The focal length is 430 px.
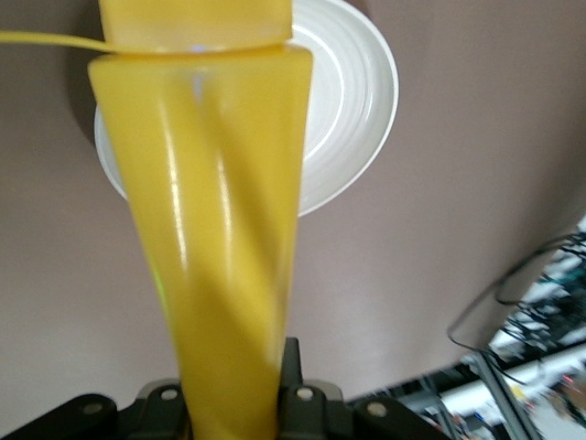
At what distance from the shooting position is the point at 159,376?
689mm

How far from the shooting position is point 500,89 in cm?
37.3

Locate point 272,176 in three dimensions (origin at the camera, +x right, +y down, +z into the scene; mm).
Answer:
(-4, -9, 87)

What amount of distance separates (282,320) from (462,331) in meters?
1.069

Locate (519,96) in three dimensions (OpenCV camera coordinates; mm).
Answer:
(205, -112, 388)

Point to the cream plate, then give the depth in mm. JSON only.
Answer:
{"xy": [347, 107], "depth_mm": 315}

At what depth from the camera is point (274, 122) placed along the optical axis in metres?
0.082

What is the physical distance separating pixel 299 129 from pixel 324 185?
0.878ft

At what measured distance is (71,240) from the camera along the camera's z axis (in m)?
0.356

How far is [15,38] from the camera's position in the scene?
209 mm

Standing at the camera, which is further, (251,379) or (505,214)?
(505,214)

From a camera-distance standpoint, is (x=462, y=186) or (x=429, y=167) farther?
(x=462, y=186)

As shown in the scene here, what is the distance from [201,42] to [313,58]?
21.1 centimetres

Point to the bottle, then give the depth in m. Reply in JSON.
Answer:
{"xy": [215, 228], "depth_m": 0.084}

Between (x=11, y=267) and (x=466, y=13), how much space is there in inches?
16.27

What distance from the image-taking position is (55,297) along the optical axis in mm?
418

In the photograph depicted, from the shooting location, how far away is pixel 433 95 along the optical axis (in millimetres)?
351

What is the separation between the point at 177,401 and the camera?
11.5cm

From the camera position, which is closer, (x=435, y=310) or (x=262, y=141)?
(x=262, y=141)
